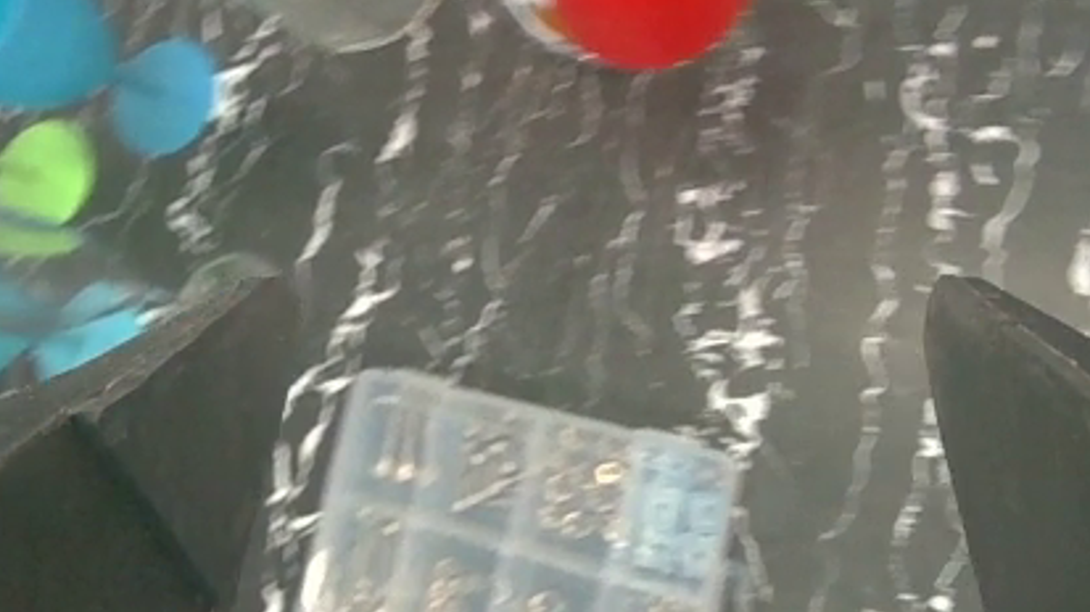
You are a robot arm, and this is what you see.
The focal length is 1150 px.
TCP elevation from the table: 42.8 cm
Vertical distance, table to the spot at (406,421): 3.7 cm
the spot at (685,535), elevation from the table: 3.4 cm
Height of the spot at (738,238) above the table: 0.0 cm
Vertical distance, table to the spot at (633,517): 3.2 cm
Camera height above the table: 57.1 cm
